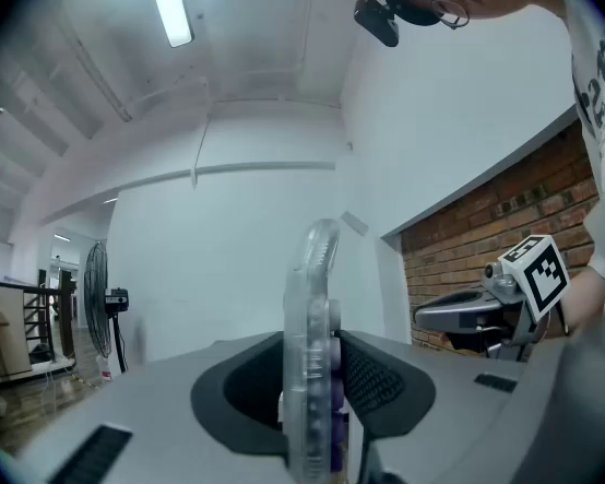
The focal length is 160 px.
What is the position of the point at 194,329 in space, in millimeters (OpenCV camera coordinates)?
(-836, 658, 1052)

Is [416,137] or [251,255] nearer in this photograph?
[416,137]

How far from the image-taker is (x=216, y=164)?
54.14 inches

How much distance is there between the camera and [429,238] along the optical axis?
33.55 inches

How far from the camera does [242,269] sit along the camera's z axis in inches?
47.25

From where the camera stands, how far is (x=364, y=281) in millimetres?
1231

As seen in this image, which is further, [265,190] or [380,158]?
[265,190]

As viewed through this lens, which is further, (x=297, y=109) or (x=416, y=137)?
(x=297, y=109)

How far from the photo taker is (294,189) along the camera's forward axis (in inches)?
55.51

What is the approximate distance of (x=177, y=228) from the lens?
1250 mm

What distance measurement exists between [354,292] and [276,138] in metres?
1.602

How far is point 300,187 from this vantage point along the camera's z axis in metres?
1.421

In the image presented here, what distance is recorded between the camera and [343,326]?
1126mm

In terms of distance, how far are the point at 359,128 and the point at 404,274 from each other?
54.46 inches

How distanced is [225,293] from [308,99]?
2.285 metres

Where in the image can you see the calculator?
[315,345]

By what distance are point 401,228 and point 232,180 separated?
1435 millimetres

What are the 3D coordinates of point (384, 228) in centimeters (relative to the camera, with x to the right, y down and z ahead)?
(59.8, -10.1, 111.6)
